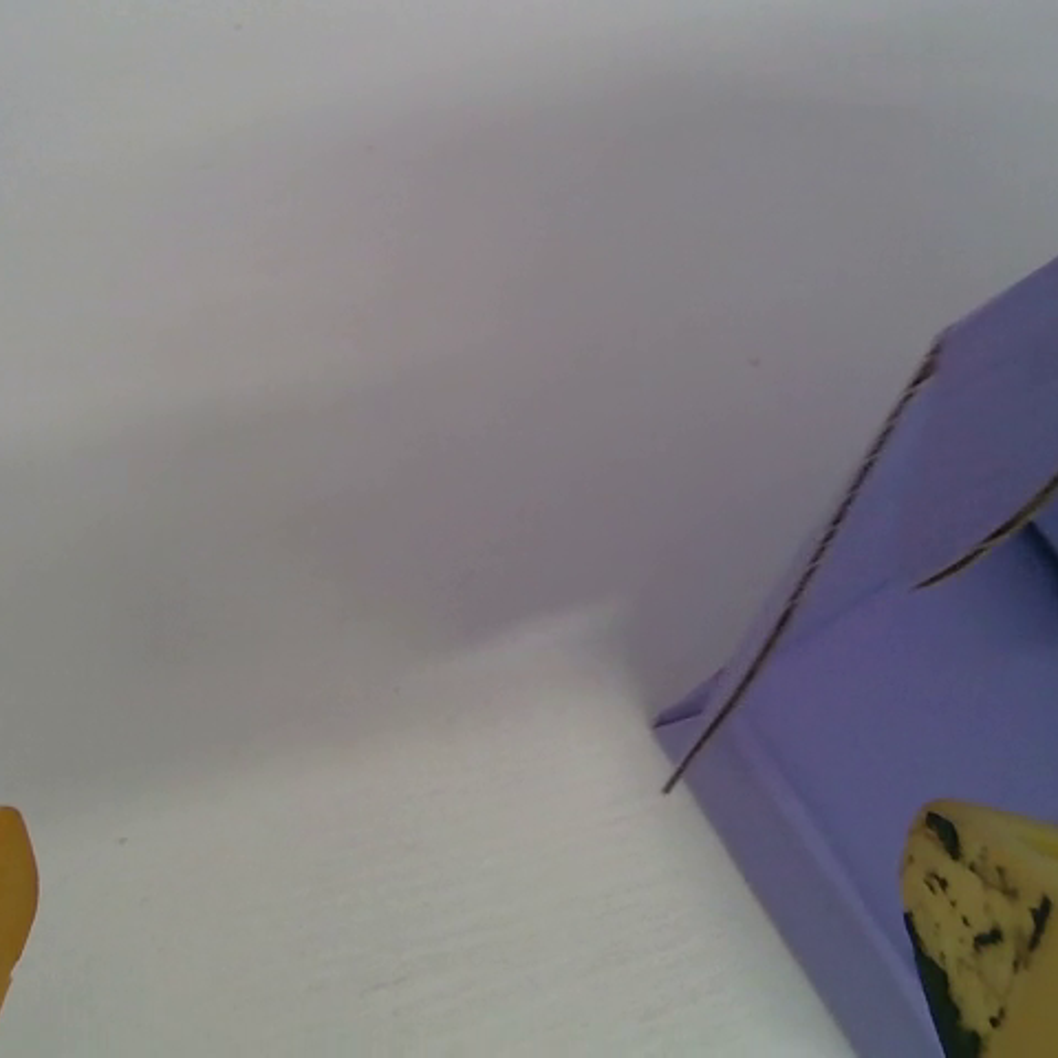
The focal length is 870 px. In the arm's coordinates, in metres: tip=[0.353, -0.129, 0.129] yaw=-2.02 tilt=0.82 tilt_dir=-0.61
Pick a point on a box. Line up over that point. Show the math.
Box: pixel (959, 704)
Where the gripper would land: (389, 844)
Offset right in the picture ≈ 0.153 m
Offset up in the picture ≈ 0.035 m
Picture right, in the arm's axes = (cos(yaw), sin(yaw)) = (cos(-2.02), sin(-2.02)) = (-0.434, -0.901)
Picture up, in the arm's axes = (-sin(yaw), cos(yaw)) = (0.901, -0.434)
Move = offset right × picture right + offset up × picture up = 0.153 × (-0.434, -0.901) + 0.035 × (0.901, -0.434) = (-0.035, -0.153) m
Target = tip + move = (0.353, -0.129) + (-0.035, -0.153) = (0.318, -0.282) m
Distance to move = √((-0.035)² + (-0.153)²) = 0.157 m
Lined up to begin with (within 0.02 m)? 0.157 ≥ 0.02, so no
